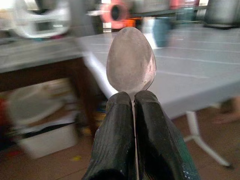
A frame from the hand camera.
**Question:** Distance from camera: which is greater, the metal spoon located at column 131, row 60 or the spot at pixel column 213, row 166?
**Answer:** the spot at pixel column 213, row 166

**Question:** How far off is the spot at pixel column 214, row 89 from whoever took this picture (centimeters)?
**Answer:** 26.5cm

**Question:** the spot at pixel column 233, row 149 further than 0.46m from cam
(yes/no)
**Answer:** yes

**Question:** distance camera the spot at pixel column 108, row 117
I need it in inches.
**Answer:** 2.7in

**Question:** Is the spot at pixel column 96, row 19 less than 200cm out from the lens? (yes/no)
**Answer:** yes

